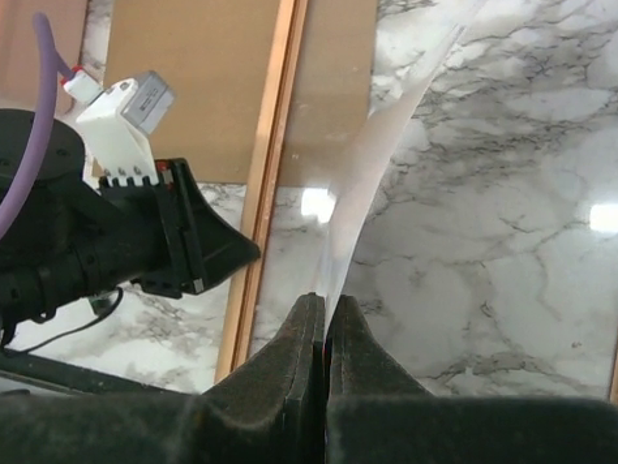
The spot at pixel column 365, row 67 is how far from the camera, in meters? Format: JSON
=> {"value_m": 0.451}
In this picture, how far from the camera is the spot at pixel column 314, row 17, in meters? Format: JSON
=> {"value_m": 0.475}
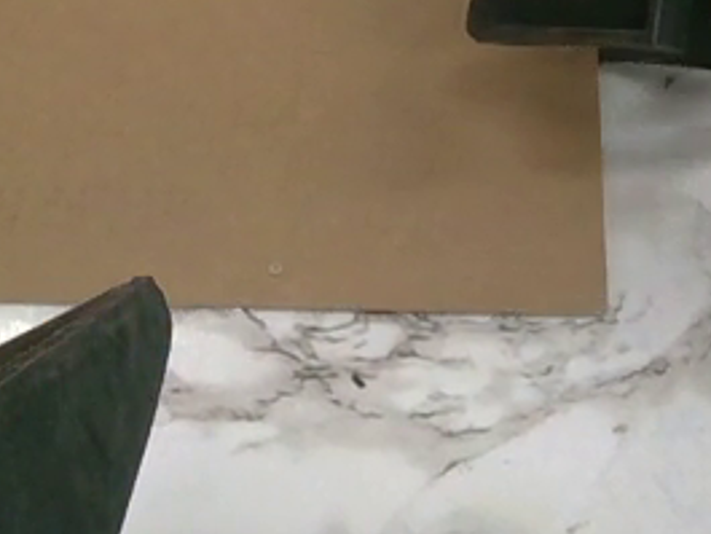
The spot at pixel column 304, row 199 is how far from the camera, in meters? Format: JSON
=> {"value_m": 0.385}
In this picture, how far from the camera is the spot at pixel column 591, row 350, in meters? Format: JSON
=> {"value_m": 0.395}
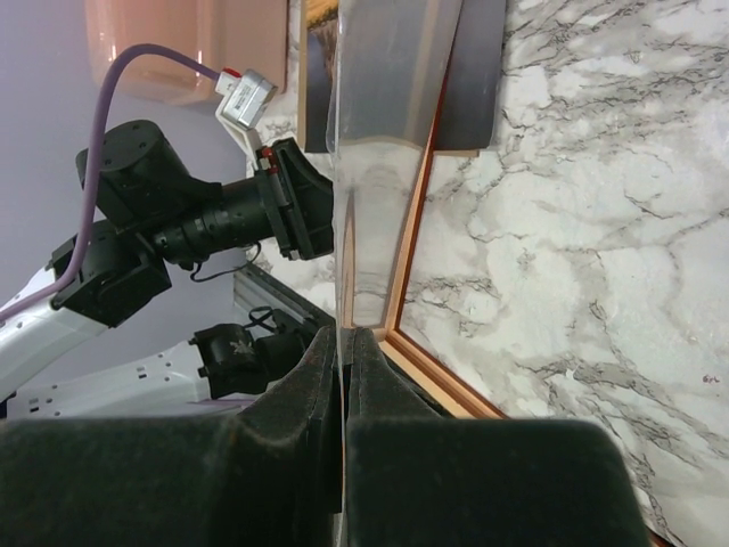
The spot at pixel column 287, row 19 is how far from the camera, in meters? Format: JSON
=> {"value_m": 0.577}
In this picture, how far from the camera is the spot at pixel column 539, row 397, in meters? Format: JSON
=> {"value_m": 0.330}
